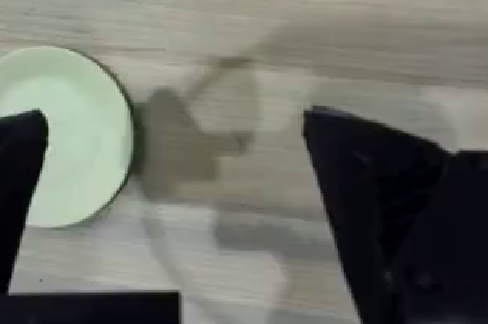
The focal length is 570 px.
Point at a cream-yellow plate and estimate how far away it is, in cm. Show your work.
Pixel: (44, 77)
Edges: (1, 57), (107, 201)
Size in the image = √((107 - 1)² + (201 - 57)²) = 179 px
Physical size ≈ 11.4 cm
Depth = focal length · physical size / size in the image = 570 · 11.4 / 179 = 36.3 cm
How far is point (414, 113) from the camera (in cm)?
33.4
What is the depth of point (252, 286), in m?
0.35
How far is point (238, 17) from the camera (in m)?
0.35
